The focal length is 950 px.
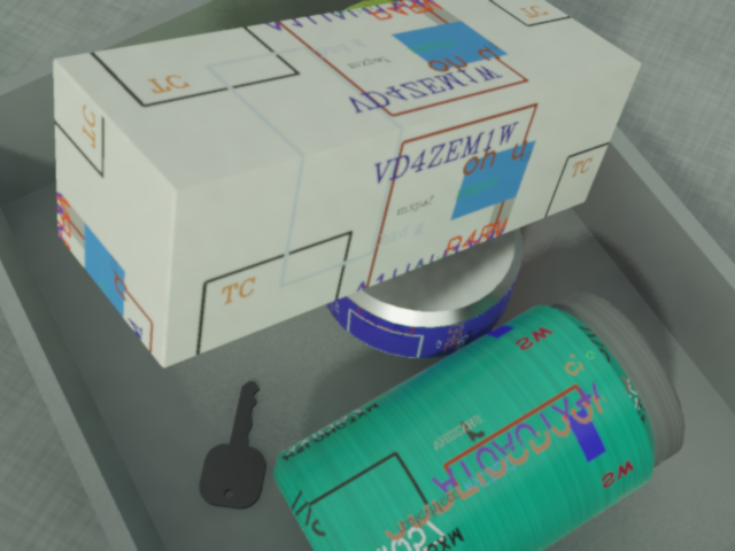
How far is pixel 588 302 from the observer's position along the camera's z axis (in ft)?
1.231

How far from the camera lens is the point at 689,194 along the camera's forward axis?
480 mm

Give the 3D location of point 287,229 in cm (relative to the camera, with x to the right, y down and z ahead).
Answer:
(-2.4, -1.4, 29.0)

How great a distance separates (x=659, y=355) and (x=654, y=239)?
0.196 feet

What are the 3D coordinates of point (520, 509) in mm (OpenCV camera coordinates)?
(55, 84, 339)

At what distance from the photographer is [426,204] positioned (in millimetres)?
331

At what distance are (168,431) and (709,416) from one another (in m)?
0.244

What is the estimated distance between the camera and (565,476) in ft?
1.125

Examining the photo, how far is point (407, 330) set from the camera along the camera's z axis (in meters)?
0.374

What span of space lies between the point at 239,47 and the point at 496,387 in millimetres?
151

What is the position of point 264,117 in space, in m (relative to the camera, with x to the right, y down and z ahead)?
(-0.030, -0.047, 0.285)

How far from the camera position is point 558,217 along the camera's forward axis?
47.4 centimetres

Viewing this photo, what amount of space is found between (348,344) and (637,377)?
14.6 cm

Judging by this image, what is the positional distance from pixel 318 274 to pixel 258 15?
207 mm

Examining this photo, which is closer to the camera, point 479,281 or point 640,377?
point 640,377

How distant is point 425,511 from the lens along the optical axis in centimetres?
33.2

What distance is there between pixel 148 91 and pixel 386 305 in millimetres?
130

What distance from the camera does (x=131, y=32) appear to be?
17.48 inches

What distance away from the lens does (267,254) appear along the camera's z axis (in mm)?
292
